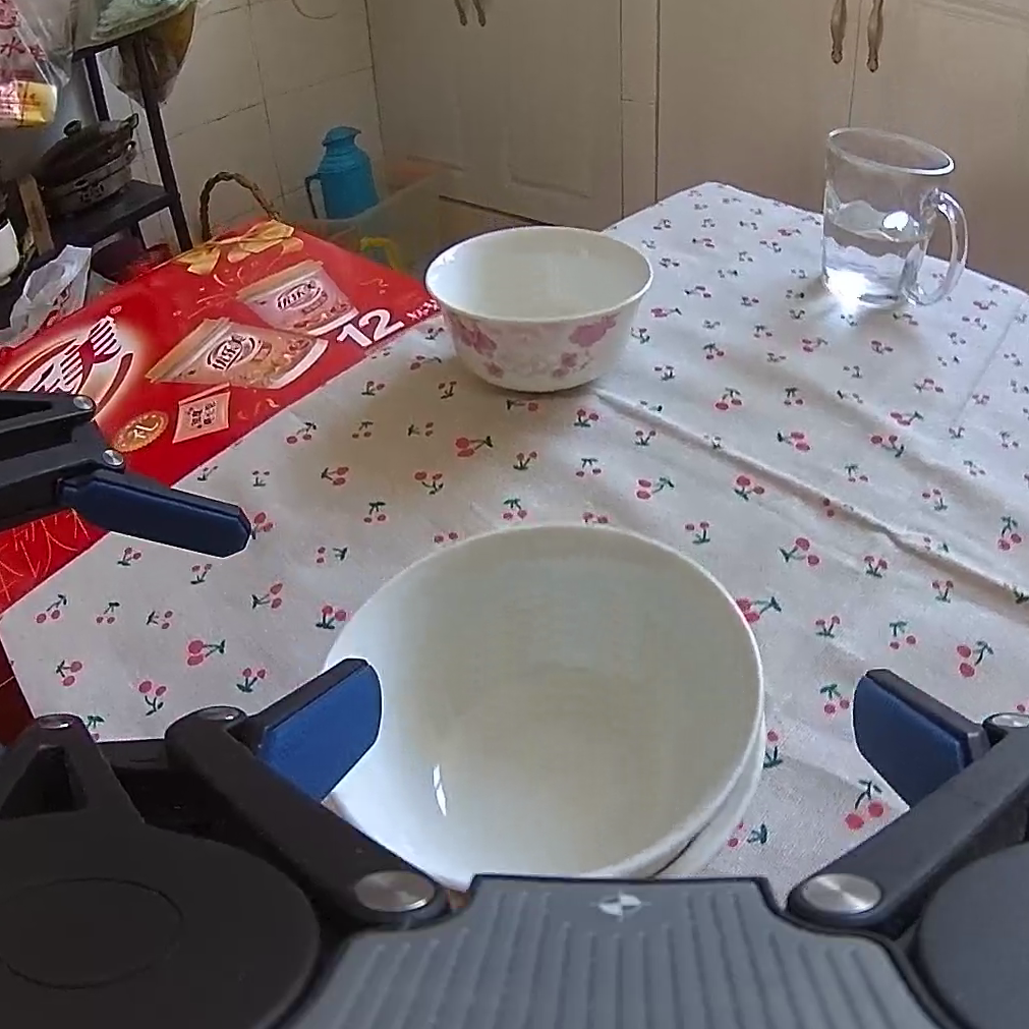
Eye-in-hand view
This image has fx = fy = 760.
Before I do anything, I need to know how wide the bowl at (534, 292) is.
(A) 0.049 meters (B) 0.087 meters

(B) 0.087 meters

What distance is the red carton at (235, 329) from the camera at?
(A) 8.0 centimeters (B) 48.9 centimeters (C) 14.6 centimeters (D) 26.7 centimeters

(B) 48.9 centimeters

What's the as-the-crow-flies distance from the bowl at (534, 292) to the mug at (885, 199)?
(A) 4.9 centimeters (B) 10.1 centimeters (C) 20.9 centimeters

(C) 20.9 centimeters

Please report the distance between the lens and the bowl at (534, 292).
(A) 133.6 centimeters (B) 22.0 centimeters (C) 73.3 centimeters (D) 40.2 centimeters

(D) 40.2 centimeters

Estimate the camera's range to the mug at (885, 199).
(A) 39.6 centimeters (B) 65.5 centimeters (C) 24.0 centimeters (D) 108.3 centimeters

(A) 39.6 centimeters

